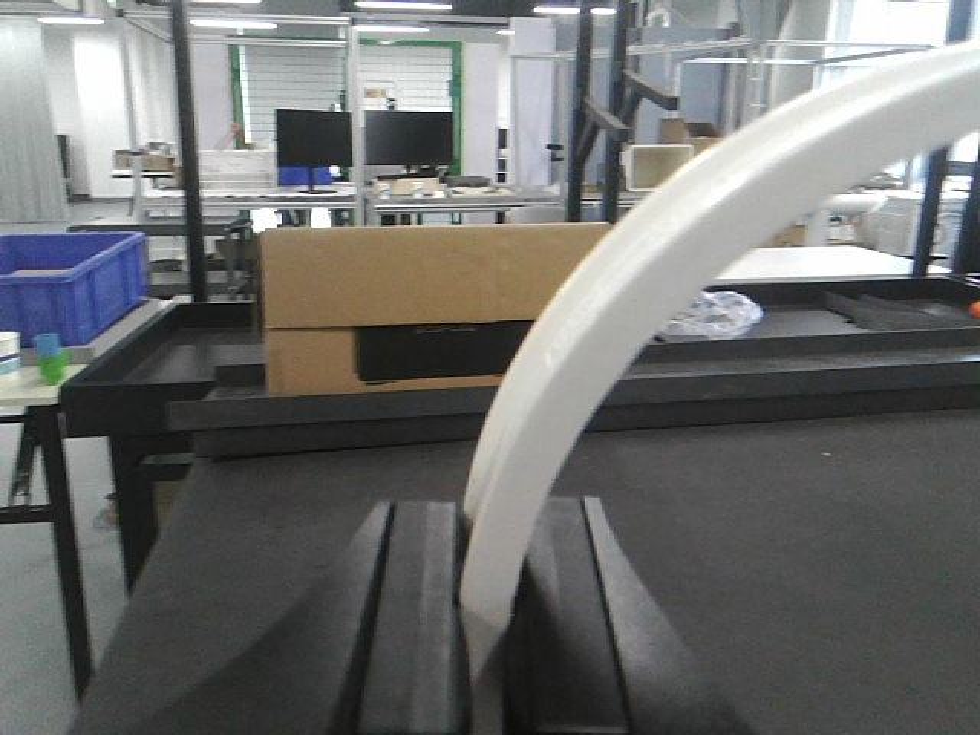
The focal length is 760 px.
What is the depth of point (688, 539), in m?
0.778
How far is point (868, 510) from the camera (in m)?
0.839
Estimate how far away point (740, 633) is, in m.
0.639
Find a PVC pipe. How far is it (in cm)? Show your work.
Pixel: (613, 293)
Endpoints: (470, 532), (909, 57)
Span in pixels = √((909 − 470)² + (532 − 57)²) = 647 px
Actual span ≈ 7.3 cm
Depth = focal length × actual span ÷ span in pixels = 760 × 7.3 ÷ 647 = 8.6 cm
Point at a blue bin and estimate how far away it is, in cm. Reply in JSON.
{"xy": [69, 282], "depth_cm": 140.1}
